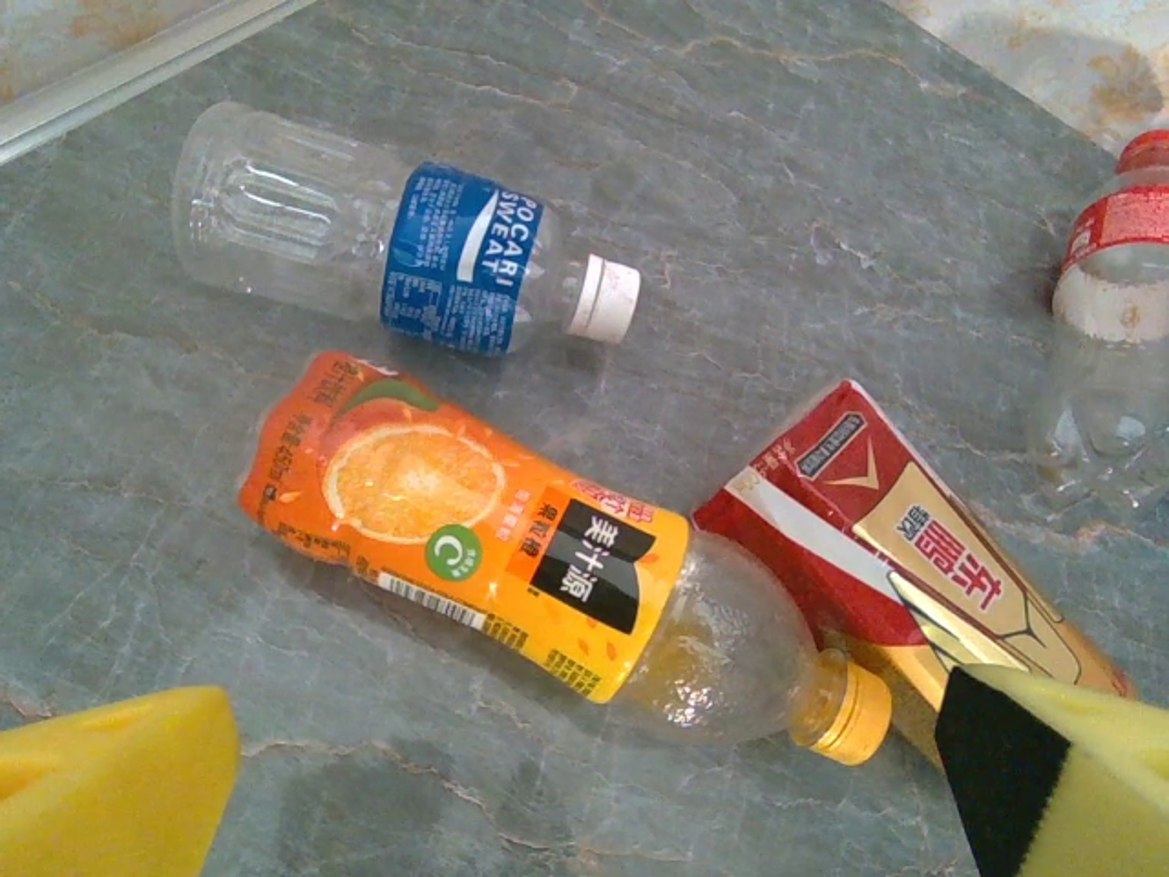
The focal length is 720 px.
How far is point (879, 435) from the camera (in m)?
0.239
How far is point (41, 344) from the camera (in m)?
0.255
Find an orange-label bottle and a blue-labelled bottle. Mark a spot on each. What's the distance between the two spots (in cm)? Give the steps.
Orange-label bottle: pixel (379, 479), depth ≈ 19.8 cm
Blue-labelled bottle: pixel (294, 214), depth ≈ 23.6 cm
Difference in the image plane ≈ 9.4 cm
Depth difference = 23.6 − 19.8 = 3.8 cm
Distance = √(difference in the image plane² + depth difference²) = √(9.4² + 3.8²) = 10.1 cm
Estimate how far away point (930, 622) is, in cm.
21.6
